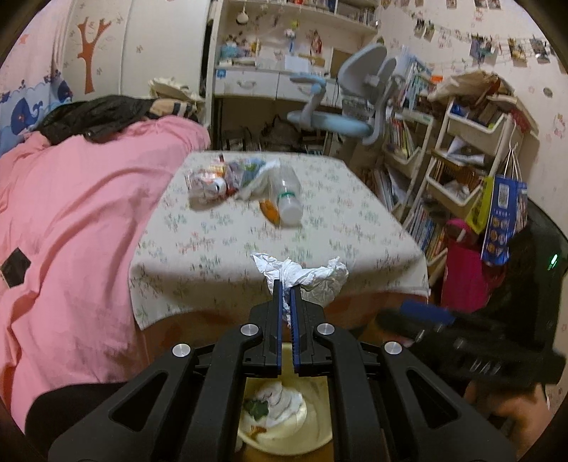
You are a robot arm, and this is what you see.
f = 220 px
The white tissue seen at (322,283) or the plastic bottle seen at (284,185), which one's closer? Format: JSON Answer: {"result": "white tissue"}
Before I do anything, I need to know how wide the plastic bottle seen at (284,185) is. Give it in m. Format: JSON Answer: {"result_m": 0.058}
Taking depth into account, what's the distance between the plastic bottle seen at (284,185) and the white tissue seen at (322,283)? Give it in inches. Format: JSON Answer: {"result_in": 11.7}
